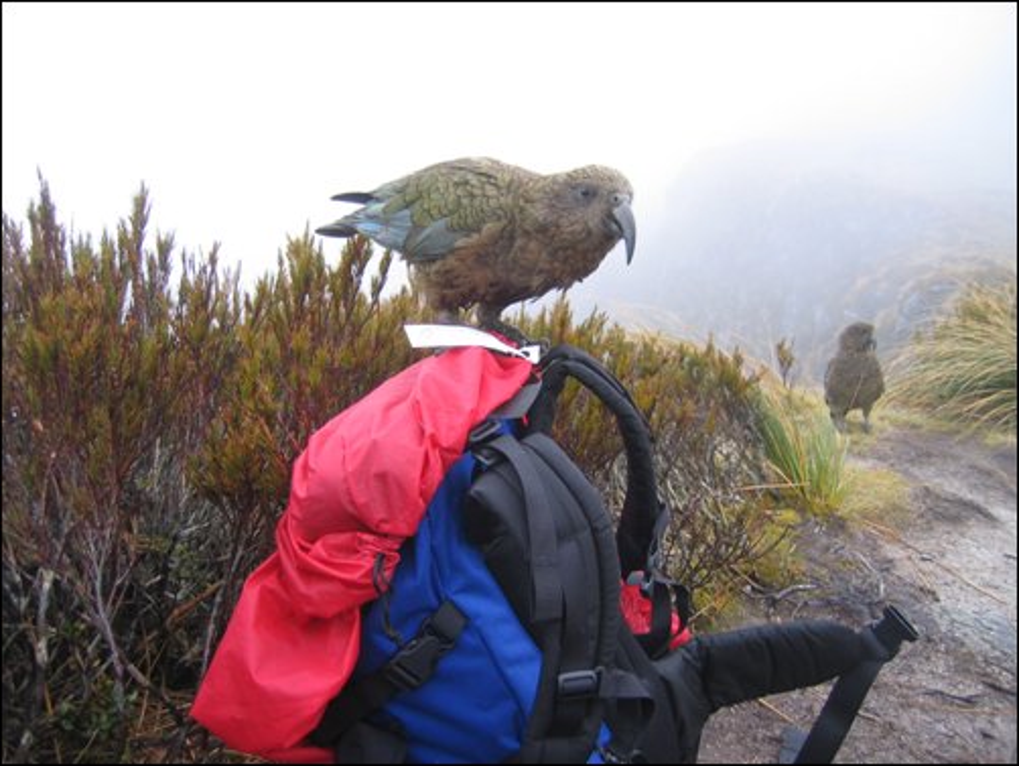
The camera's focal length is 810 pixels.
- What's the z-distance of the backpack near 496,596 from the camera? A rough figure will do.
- 95 centimetres
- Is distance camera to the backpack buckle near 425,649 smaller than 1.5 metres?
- yes
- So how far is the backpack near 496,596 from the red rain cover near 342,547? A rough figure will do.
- 19 centimetres
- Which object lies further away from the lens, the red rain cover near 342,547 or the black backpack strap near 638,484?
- the black backpack strap
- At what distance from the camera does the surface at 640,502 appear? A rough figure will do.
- 120 centimetres
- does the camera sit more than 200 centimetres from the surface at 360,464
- no
